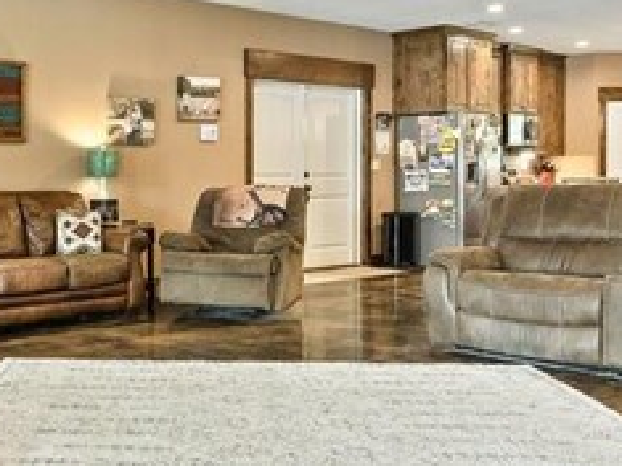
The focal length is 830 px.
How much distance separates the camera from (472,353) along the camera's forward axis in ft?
17.4

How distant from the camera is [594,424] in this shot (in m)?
3.99

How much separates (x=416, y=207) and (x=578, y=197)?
420 centimetres

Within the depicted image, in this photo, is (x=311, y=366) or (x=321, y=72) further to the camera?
(x=321, y=72)

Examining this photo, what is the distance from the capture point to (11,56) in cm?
617

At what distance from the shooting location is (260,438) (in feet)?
11.6

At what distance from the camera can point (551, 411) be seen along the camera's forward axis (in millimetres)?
4158

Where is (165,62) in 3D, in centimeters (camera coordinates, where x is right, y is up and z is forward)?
(-133, 155, 736)

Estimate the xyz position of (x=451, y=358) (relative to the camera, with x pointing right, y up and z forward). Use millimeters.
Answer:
(774, -723, 5226)

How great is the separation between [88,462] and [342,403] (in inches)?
54.7

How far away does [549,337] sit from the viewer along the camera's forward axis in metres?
4.99

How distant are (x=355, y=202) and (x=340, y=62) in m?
1.57

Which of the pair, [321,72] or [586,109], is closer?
[321,72]

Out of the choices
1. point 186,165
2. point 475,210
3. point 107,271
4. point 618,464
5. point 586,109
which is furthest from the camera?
point 586,109

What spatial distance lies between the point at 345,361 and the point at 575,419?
135 cm

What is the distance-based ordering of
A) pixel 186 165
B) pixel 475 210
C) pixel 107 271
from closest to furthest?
pixel 107 271, pixel 186 165, pixel 475 210

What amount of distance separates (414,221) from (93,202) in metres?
4.20

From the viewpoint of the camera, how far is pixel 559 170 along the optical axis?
12.0 meters

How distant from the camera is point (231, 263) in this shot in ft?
19.9

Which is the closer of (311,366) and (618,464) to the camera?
(618,464)

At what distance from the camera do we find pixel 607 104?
1210 cm

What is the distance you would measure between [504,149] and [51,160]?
20.0 feet

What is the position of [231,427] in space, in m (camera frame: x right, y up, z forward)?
(-0.36, -0.83, 3.64)
